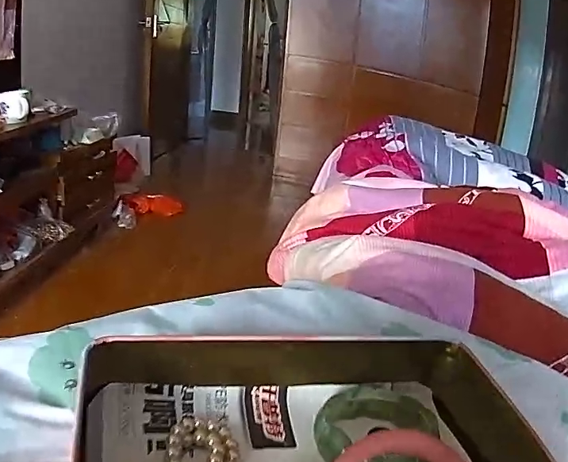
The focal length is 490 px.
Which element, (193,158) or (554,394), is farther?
(193,158)

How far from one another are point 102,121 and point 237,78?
2637 mm

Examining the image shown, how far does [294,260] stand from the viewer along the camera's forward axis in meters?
0.79

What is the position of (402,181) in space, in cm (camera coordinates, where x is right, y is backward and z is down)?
(24.8, -100.2, -11.1)

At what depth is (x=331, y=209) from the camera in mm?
979

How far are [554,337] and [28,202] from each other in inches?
58.61

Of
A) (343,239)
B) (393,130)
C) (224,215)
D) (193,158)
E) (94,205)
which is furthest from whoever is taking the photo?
(193,158)

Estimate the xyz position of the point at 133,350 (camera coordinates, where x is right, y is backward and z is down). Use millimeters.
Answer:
(-66, -204, 52)

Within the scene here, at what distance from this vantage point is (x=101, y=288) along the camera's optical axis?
1.51 m

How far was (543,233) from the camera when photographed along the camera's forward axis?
73.3 cm

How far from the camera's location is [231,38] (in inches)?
160.25

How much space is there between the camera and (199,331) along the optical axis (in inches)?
11.22

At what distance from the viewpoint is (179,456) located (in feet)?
0.62

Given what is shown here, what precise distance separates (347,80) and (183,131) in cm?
144.0

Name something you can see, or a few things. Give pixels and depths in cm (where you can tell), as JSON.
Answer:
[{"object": "pink tin box", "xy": [523, 429], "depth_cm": 19.8}, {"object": "patchwork quilt", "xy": [523, 270], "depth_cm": 68.3}, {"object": "green bangle", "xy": [372, 409]}]

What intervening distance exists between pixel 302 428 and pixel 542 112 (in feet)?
12.54

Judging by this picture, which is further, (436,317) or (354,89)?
(354,89)

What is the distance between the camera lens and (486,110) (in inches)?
106.74
